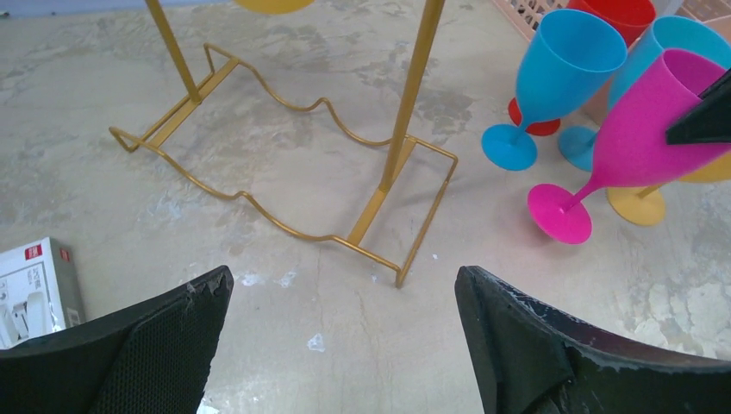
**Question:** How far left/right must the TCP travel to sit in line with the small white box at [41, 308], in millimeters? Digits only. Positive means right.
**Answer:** -265

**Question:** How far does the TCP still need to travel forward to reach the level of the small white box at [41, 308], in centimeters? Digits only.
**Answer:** 6

